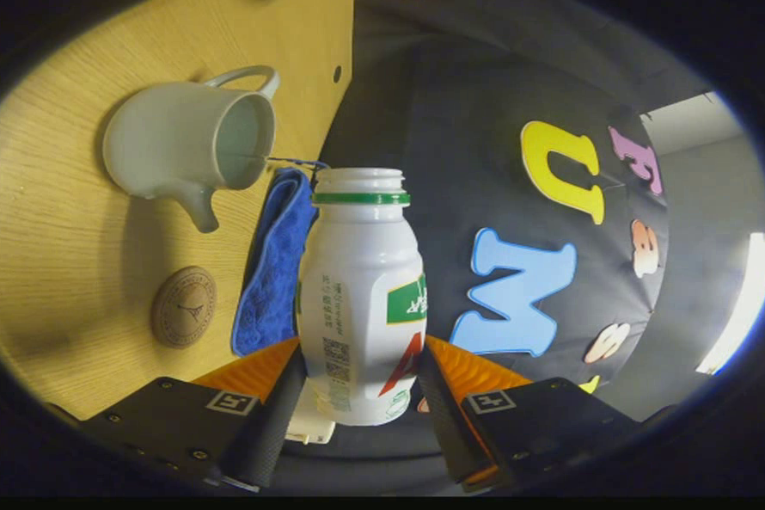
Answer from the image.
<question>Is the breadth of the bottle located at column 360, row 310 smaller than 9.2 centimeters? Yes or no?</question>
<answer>Yes.</answer>
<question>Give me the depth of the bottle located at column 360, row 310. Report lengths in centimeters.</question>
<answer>9.9 centimeters.</answer>
